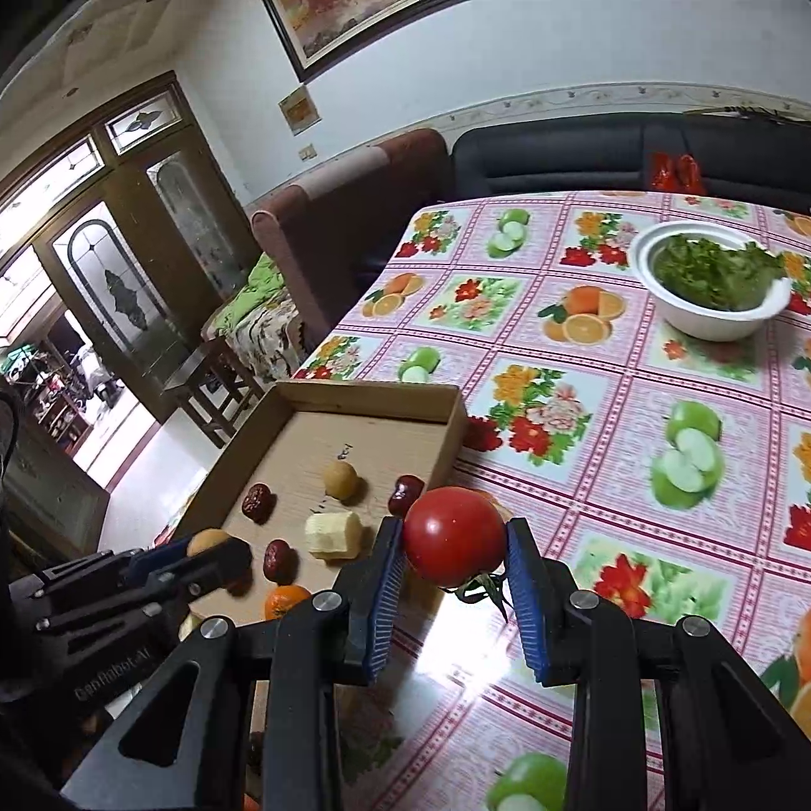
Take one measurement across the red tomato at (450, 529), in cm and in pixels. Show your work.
Real size: about 2.9 cm
Edges: (433, 490), (471, 577)
Size in the image = sqrt((471 - 433)^2 + (577 - 490)^2) = 95 px
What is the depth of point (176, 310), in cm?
232.7
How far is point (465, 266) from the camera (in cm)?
44.0
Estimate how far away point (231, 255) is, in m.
2.608
